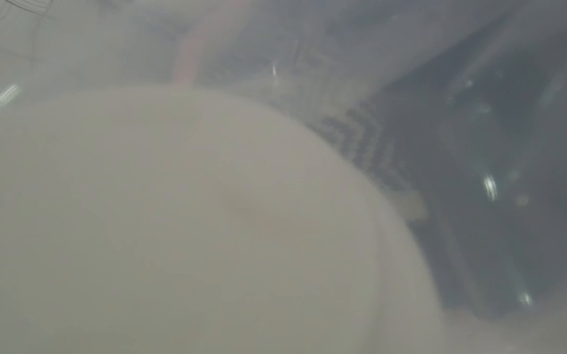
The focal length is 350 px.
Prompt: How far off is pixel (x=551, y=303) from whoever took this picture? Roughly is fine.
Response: about 13 cm

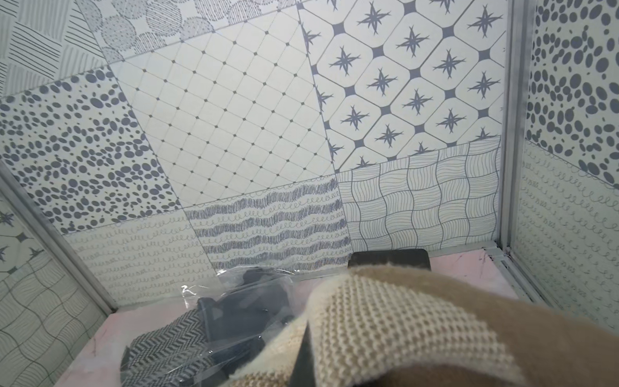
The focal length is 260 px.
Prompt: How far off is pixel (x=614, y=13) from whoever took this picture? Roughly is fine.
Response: about 30 cm

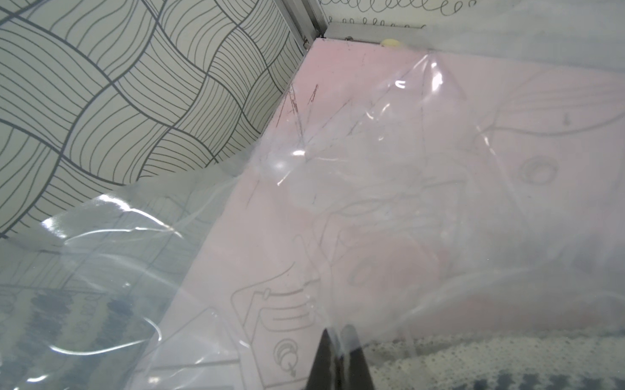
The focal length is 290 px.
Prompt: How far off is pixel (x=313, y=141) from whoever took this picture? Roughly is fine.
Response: about 26 cm

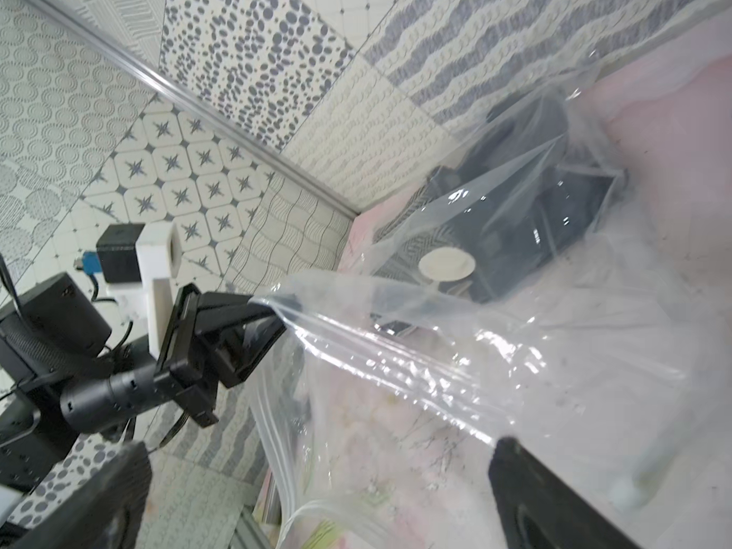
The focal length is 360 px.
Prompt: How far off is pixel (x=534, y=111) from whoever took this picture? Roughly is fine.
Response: about 51 cm

